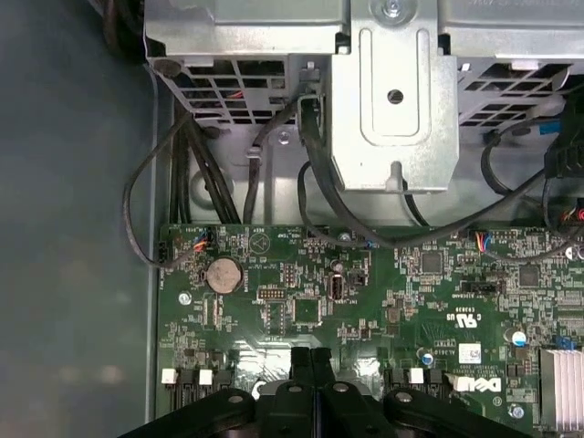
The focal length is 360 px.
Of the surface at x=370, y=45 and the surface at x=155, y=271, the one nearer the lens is the surface at x=370, y=45.
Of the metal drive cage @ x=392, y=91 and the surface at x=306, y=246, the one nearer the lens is the metal drive cage @ x=392, y=91.
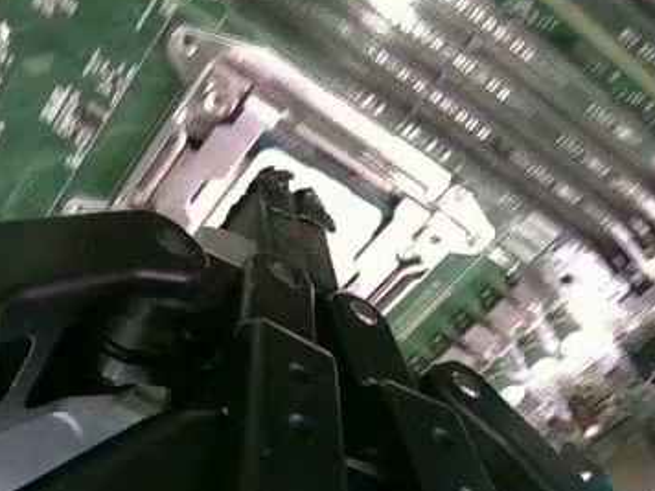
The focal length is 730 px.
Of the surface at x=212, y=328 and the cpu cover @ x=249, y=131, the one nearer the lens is the surface at x=212, y=328.
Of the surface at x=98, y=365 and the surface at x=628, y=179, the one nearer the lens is the surface at x=98, y=365.
